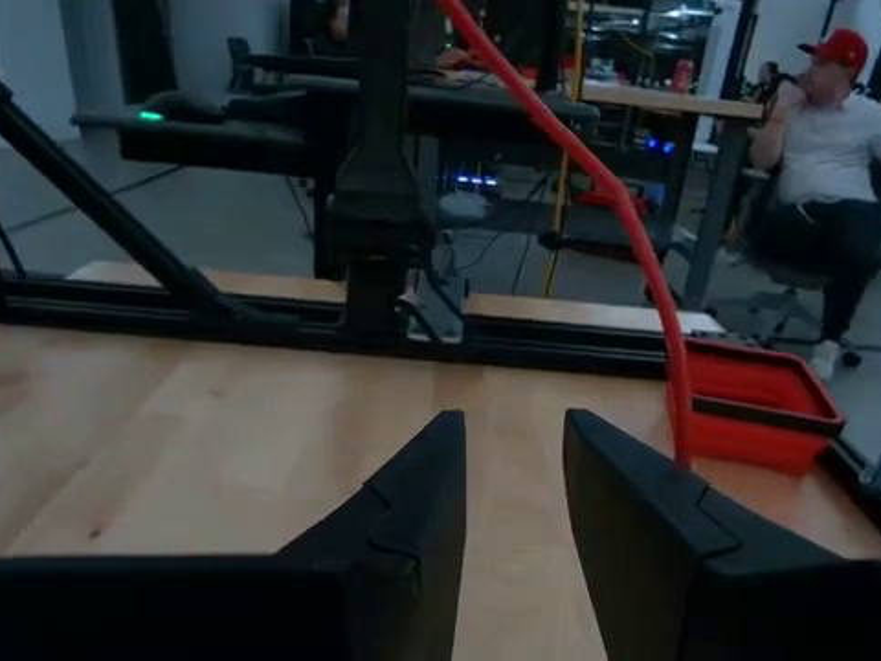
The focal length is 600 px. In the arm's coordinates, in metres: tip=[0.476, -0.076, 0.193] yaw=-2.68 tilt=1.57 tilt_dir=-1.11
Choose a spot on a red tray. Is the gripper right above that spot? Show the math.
Red tray: at (769, 421)
Spot straight below the gripper: below the image
Gap right in the image: about 0.220 m
Gap up in the image: about 0.269 m
Image right, in the arm's axes = (cos(yaw), sin(yaw)) = (cos(-2.68), sin(-2.68)) = (-0.895, -0.445)
Image up, in the arm's axes = (-sin(yaw), cos(yaw)) = (0.445, -0.895)
Move = gap right * image right + gap up * image up = 0.220 * (-0.895, -0.445) + 0.269 * (0.445, -0.895) = (-0.077, -0.339) m
Goal = tip + move = (0.476, -0.076) + (-0.077, -0.339) = (0.399, -0.415) m
Distance to move = sqrt((-0.077)^2 + (-0.339)^2) = 0.348 m
Lined up (within 0.02 m)? 0.348 >= 0.02, so no
